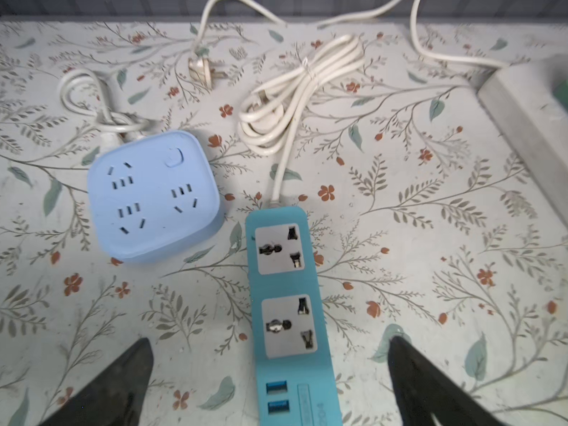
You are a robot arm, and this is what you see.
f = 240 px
### If I poke the white power strip at (527, 92) on its left side, will it slide toward the centre of the photo?
a: yes
b: no
b

### If a box is put right beside the white power strip at (527, 92) on its left-hand side in the picture, is it horizontally closer to the blue power strip at (294, 369) than the white power strip at (527, 92) is?
a: yes
b: no
a

